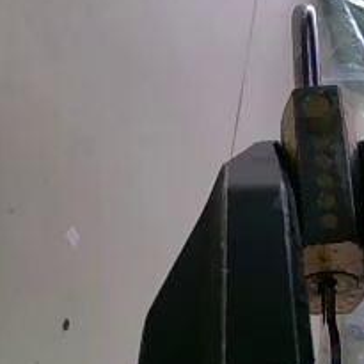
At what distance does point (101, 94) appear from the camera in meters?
0.247

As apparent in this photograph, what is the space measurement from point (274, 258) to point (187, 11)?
26.2cm

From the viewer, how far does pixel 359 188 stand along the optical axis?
0.089 metres

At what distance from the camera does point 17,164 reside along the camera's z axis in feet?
0.665

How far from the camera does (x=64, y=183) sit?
22.3 centimetres

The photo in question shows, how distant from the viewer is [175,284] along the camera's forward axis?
7.2 cm

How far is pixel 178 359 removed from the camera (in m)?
0.064

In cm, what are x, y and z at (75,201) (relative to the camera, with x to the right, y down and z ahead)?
(-3.4, 0.6, 22.7)

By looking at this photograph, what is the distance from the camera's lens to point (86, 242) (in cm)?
23.1

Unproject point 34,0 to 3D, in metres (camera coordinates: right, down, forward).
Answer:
(-0.046, -0.057, 0.216)

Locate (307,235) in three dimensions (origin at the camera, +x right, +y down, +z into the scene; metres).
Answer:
(0.015, 0.006, 0.085)

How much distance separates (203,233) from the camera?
7.8 centimetres

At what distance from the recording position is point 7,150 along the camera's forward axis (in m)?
0.200
